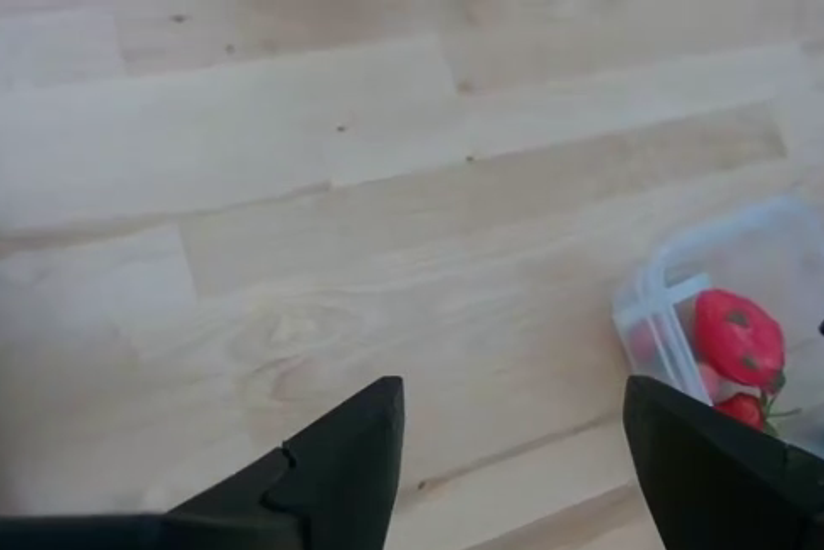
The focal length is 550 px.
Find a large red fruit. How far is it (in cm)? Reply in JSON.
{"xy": [738, 330], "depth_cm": 34.3}
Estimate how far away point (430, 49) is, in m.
0.37
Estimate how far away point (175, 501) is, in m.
0.30
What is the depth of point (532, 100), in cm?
38.1
